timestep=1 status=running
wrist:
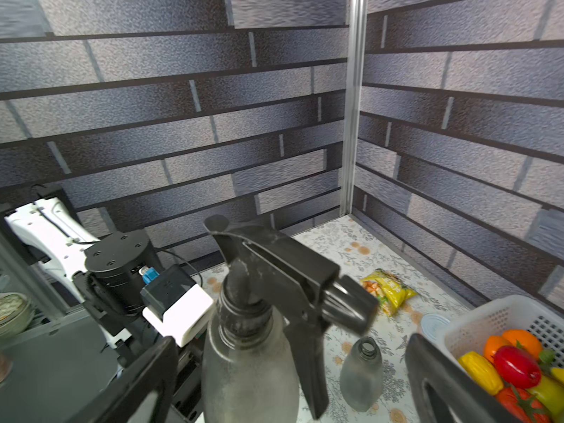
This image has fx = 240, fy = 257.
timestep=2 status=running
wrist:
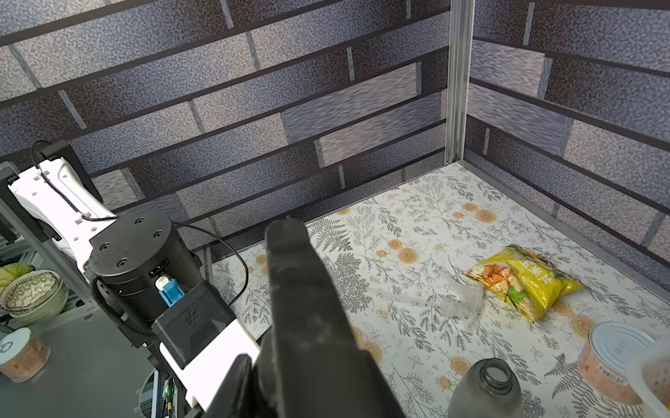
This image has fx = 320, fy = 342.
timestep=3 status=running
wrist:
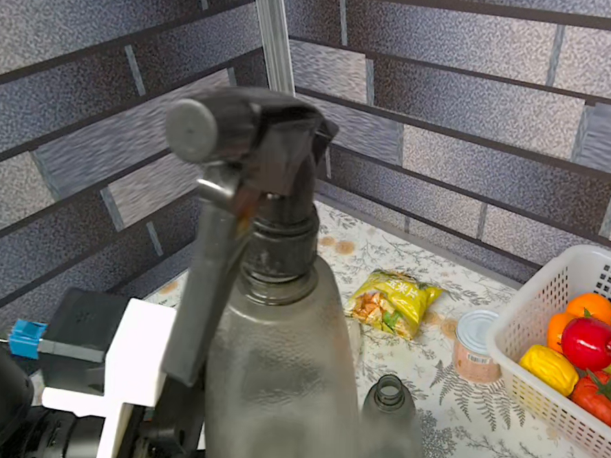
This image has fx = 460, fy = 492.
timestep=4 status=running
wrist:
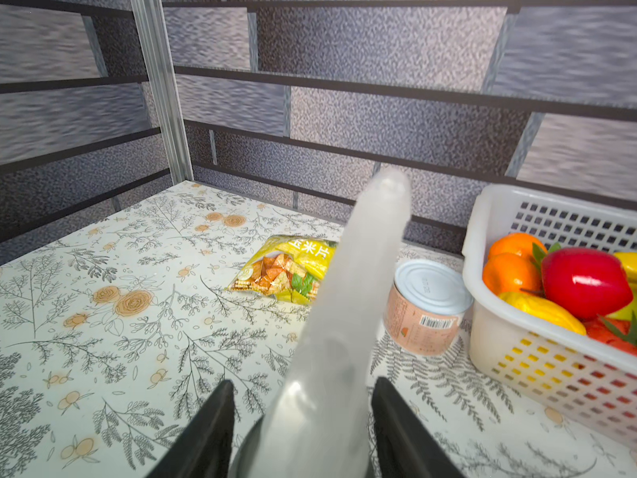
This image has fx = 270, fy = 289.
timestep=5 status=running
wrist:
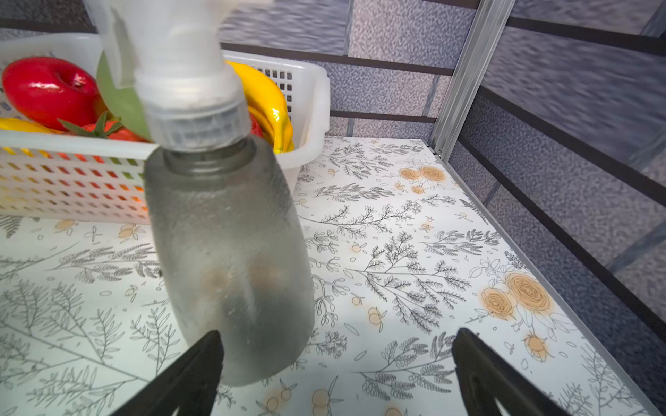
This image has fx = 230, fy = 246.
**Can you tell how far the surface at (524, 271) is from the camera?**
25.2 cm or so.

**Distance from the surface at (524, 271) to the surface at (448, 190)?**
Estimated: 13.6 cm.

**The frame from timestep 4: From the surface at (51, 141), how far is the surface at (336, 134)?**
Straight line: 45.5 cm.

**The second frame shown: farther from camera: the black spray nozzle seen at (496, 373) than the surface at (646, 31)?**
No

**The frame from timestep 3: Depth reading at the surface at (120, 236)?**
I'd say 82.2 cm.

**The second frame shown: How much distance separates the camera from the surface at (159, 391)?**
That's 56.0 cm.

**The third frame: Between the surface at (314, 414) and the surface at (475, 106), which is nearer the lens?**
The nearer one is the surface at (314, 414).

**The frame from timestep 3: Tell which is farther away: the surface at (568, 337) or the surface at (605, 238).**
The more distant is the surface at (605, 238).

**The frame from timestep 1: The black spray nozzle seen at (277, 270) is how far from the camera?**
Estimated at 9.7 cm.

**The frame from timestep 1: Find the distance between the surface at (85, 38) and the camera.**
Approximately 49.8 cm.

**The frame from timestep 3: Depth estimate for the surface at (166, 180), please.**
The depth is 85.3 cm.

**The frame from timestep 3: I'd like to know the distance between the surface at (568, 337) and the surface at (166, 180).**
That's roughly 68.2 cm.

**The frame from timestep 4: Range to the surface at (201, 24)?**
About 46.2 cm from the camera.

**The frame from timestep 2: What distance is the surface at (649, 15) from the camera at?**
The depth is 48.9 cm.

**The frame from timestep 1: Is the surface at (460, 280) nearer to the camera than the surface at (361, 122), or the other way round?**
The surface at (460, 280) is closer to the camera.

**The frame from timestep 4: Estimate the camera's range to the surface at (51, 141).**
Estimated at 39.2 cm.

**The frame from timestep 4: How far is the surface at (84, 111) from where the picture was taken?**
The depth is 42.3 cm.

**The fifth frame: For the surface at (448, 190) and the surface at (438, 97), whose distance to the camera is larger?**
My answer is the surface at (438, 97).

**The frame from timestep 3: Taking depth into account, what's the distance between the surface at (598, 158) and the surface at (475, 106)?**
Straight line: 18.7 cm.

